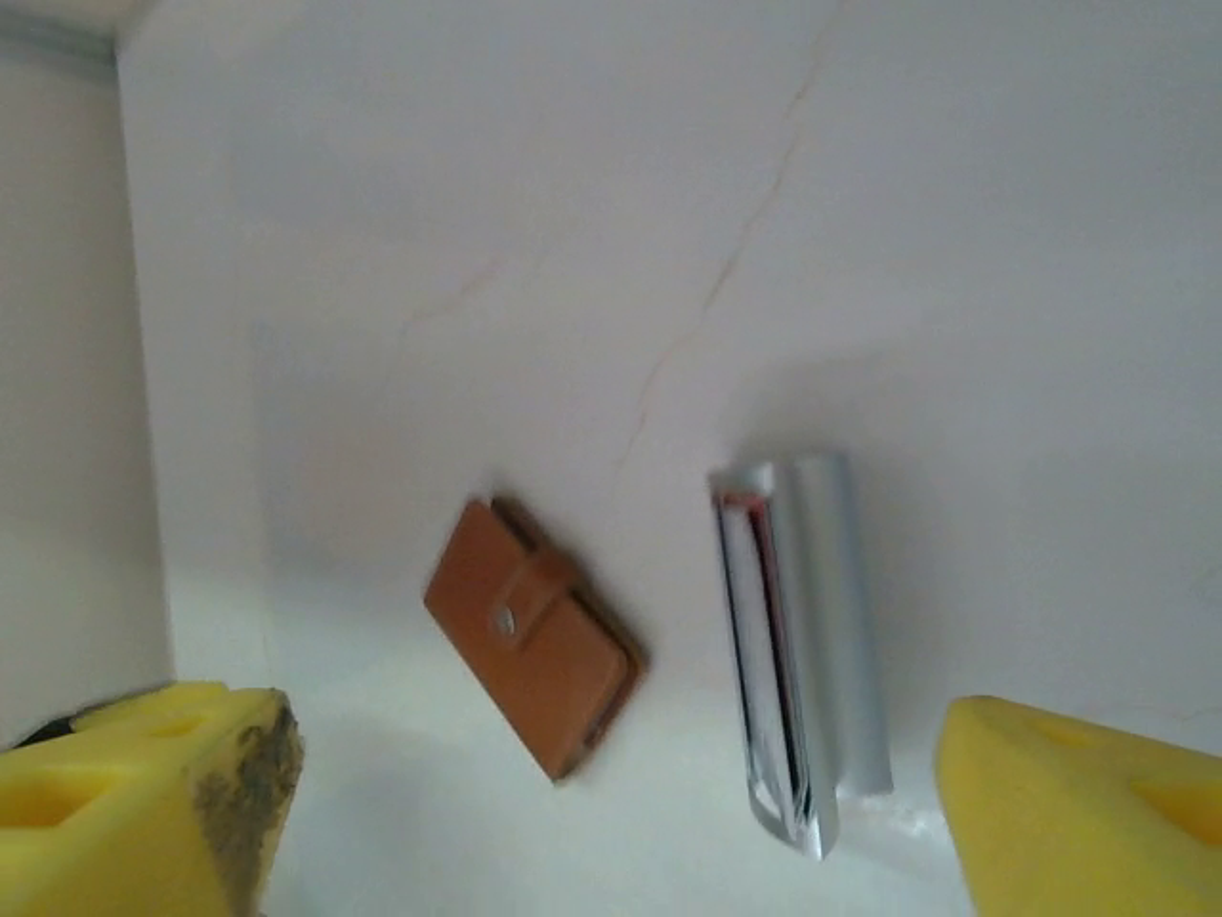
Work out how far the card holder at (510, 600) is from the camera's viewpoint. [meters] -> 0.309 m
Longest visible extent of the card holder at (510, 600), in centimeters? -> 10.8 cm
